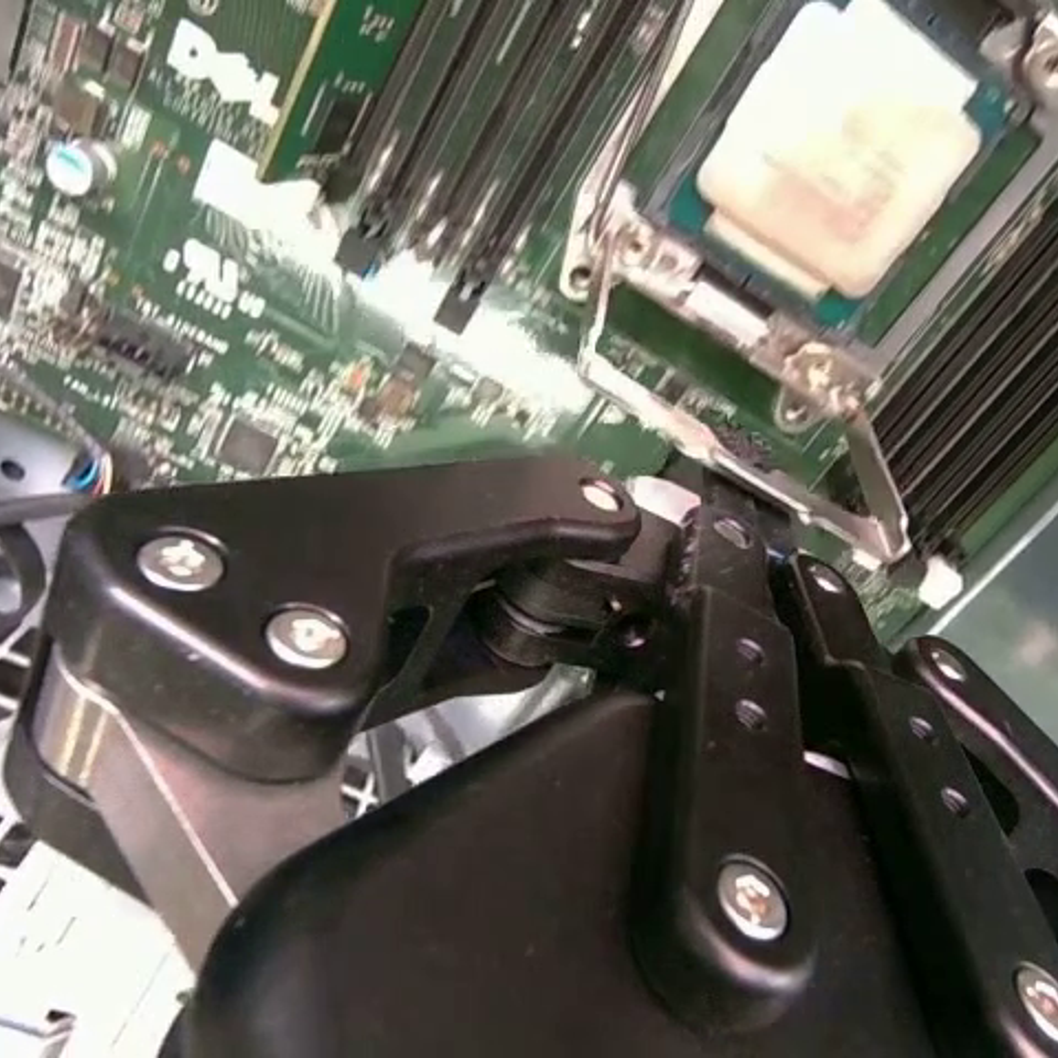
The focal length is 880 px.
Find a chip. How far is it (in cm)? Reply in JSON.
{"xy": [247, 450], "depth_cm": 19.8}
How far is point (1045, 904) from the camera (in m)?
0.099
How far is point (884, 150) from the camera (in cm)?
16.3
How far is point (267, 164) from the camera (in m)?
0.138
